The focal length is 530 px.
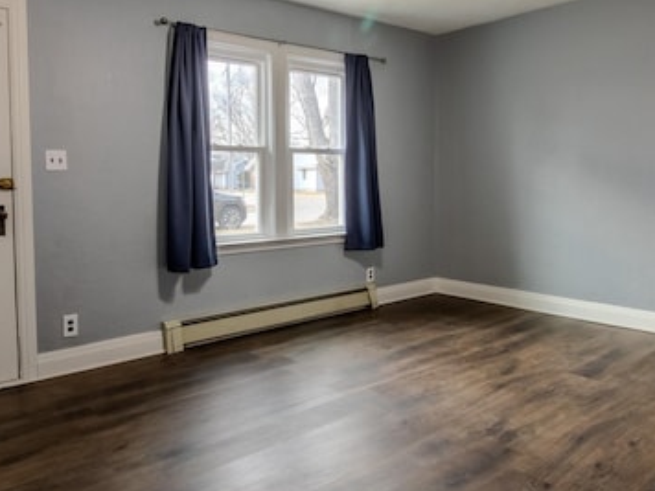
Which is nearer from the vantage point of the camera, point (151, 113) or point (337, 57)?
point (151, 113)

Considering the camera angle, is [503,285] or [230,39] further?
[503,285]

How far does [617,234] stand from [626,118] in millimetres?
886

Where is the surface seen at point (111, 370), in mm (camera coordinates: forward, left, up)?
(3173, 1336, -764)

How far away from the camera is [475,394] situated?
3024 mm

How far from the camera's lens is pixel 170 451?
2.27m

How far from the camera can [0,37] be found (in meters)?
2.68

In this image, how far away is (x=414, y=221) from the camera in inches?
211

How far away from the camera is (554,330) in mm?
4324

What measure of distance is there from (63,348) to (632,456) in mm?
2909

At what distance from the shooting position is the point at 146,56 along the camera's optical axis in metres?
3.29

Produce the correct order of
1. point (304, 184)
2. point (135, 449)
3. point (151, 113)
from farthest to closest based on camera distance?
point (304, 184), point (151, 113), point (135, 449)

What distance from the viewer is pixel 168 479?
2.06 metres

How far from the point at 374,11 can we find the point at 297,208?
5.92 ft

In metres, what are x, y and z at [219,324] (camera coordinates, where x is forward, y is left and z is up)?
(3.77, 0.78, -0.56)

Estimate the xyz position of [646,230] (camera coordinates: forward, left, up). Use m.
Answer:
(4.31, -2.34, 0.13)

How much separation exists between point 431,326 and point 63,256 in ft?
9.05

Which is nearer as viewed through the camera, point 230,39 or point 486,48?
point 230,39

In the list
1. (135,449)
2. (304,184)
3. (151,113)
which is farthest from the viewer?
(304,184)

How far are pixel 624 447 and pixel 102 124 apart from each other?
3167 millimetres

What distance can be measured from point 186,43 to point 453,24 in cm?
273

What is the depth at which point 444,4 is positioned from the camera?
4.34 metres

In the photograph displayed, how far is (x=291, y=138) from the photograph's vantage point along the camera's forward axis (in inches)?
169
